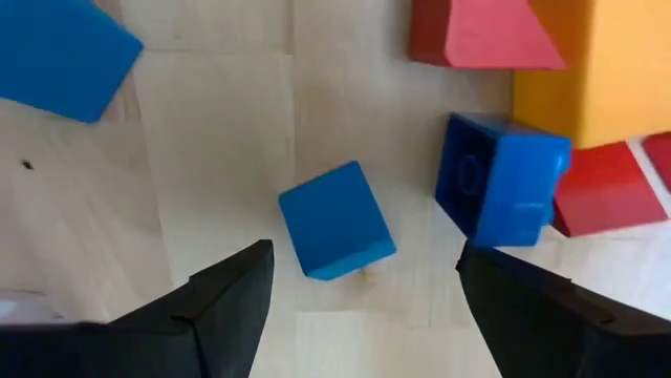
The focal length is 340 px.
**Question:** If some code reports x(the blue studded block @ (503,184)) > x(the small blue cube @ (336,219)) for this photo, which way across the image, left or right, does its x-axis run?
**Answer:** Right

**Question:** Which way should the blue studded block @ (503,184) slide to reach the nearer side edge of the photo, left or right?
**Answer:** Right

